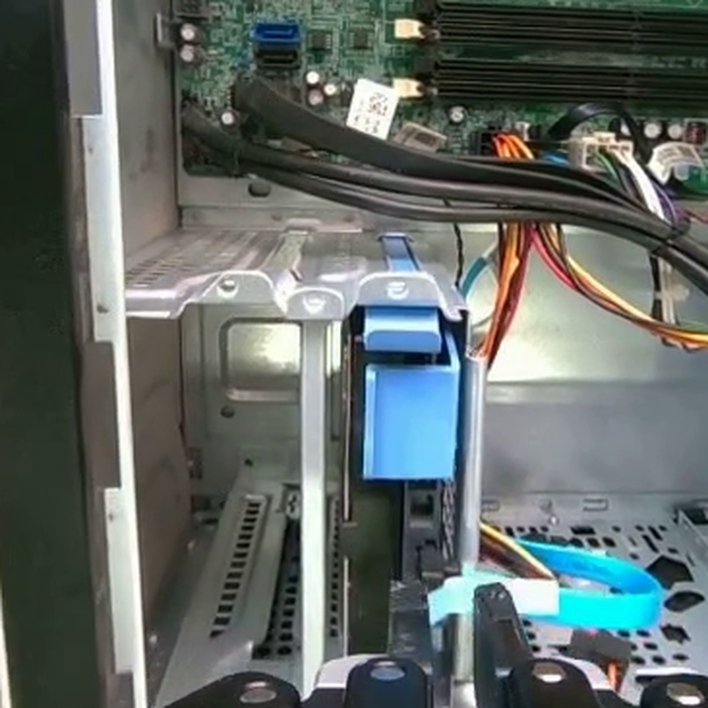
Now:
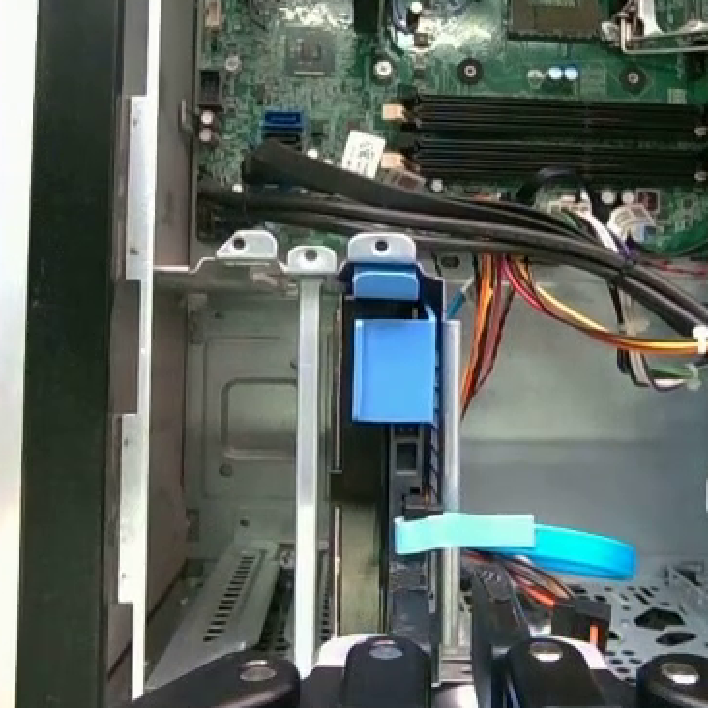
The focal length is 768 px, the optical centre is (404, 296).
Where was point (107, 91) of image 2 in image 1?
[50, 112]
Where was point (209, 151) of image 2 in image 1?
[193, 69]
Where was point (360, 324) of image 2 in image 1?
[373, 374]
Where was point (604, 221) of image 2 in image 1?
[646, 161]
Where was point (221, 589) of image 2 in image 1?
[230, 547]
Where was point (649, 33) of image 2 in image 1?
out of view
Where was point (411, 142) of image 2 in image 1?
[429, 66]
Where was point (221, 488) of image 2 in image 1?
[224, 428]
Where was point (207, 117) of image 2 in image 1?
[189, 31]
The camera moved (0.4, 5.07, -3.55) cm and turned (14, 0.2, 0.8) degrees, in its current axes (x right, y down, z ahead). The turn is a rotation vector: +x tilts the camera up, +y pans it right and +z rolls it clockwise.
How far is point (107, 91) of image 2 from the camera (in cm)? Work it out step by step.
Same point in image 1: (50, 112)
Lens distortion: small
Without the rotation = (50, 112) rotated by (-14, -0.2, -0.8) degrees = (55, 308)
Disparity in y = 308 − 91 = 217 px
Pixels from centre = 308 − 296 = 12 px
Depth = (focal length × move down − pixels from centre × move ahead) / disparity = (768 × 5.07 − 12 × (-3.55)) / 217 = (3893.76 − (-42.6)) / 217 = 3936.36 / 217 = 18.1 cm
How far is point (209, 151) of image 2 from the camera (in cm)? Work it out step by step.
Same point in image 1: (193, 69)
Lens distortion: small
Without the rotation = (193, 69) rotated by (-14, -0.2, -0.8) degrees = (197, 266)
Disparity in y = 266 − 151 = 115 px
Pixels from centre = 266 − 296 = -30 px
Depth = (focal length × move down − pixels from centre × move ahead) / disparity = (768 × 5.07 − (-30) × (-3.55)) / 115 = (3893.76 − 106.5) / 115 = 3787.26 / 115 = 32.9 cm
